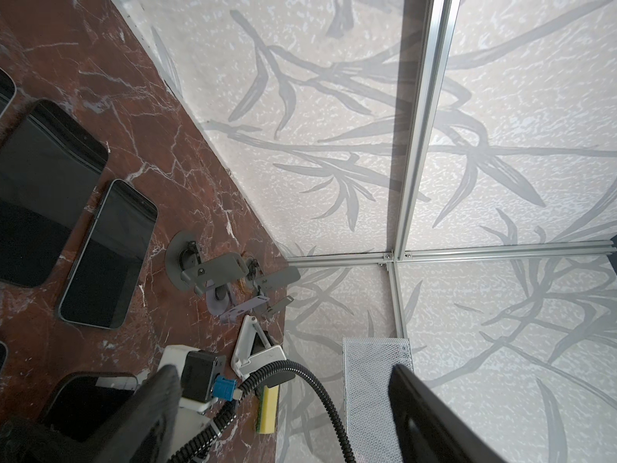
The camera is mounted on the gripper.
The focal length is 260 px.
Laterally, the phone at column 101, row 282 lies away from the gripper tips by 0.190 meters to the left.
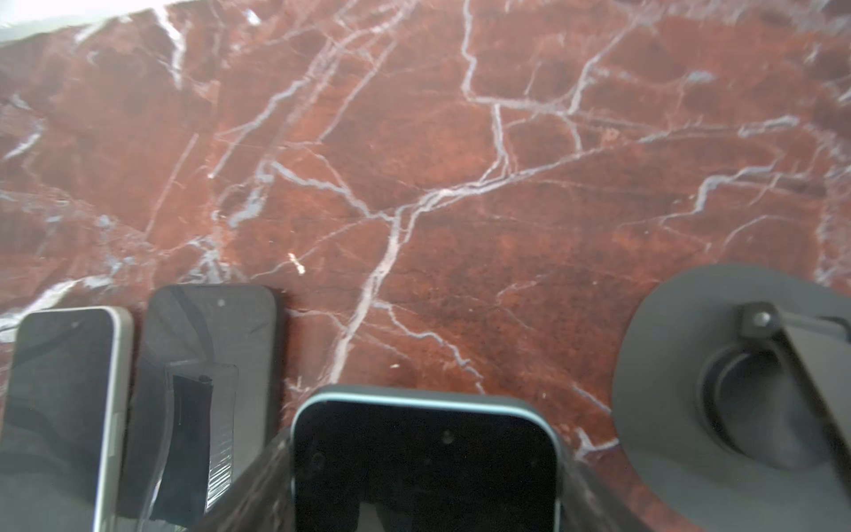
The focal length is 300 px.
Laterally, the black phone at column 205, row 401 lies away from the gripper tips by 0.089 meters to the left.
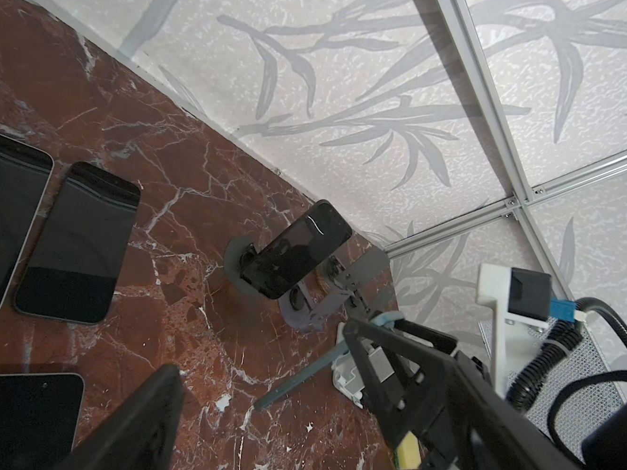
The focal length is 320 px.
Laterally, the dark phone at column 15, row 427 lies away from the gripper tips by 0.212 meters to the left.
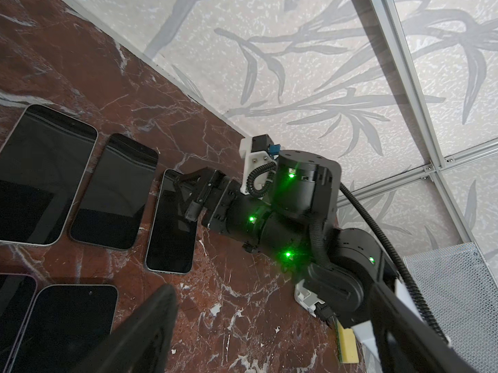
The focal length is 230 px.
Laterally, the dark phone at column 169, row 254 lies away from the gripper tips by 0.147 meters to the left.
